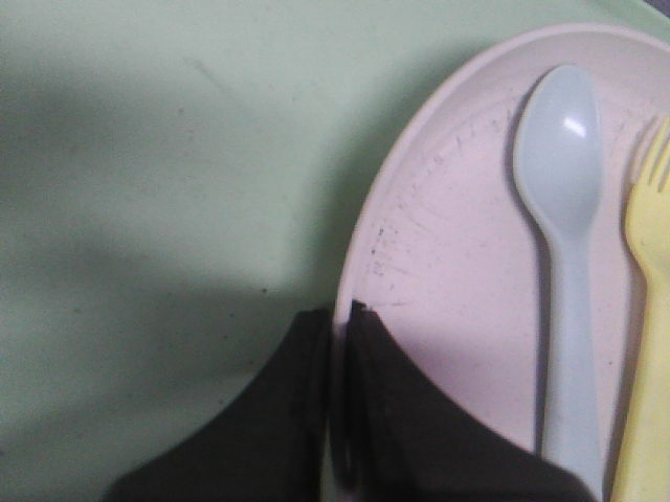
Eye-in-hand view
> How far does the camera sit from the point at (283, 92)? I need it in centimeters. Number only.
13.4
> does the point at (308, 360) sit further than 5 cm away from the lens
yes
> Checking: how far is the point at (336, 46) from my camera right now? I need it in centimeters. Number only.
14.5
